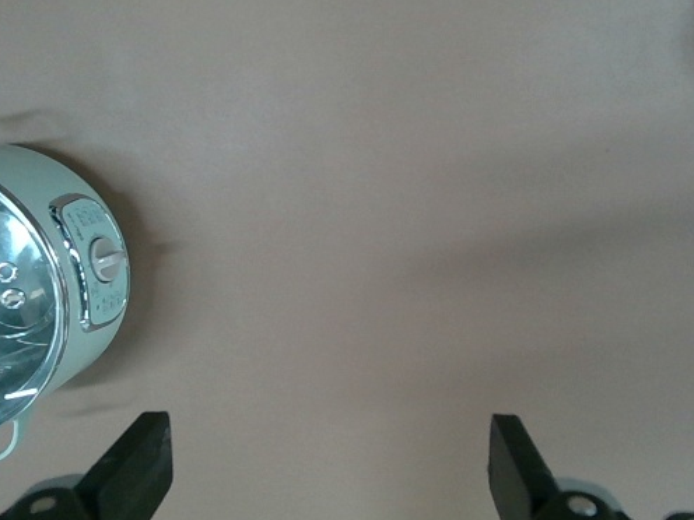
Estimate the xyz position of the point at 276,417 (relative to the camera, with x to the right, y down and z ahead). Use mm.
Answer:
(-77, 172, 604)

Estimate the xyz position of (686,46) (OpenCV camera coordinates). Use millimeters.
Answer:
(332, -209, 508)

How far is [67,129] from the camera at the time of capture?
1.789 feet

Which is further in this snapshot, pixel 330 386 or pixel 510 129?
pixel 330 386

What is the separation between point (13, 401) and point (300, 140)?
34.5 centimetres

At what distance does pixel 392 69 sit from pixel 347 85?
47 millimetres

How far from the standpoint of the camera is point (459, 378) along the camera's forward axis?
0.587 meters

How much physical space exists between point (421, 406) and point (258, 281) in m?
0.223

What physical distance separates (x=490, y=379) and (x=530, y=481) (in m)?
0.491

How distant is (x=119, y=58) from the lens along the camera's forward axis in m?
0.529

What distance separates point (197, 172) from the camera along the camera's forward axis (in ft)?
1.805

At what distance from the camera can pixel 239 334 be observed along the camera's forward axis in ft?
1.920

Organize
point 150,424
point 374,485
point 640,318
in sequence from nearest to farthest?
point 150,424, point 640,318, point 374,485

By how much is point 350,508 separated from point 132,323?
0.318m

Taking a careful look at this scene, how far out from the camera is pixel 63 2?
1.705 ft

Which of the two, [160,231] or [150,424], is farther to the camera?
[160,231]

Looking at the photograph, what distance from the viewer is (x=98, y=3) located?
0.519 metres

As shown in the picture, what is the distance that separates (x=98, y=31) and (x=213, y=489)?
0.502 meters

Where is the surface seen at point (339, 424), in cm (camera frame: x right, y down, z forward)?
(-0.8, 18.0, 60.3)

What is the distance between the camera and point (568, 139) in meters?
0.531

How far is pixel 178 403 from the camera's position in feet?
1.983

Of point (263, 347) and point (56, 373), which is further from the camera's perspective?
point (263, 347)

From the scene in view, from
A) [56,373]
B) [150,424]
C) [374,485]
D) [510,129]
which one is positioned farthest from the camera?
[374,485]
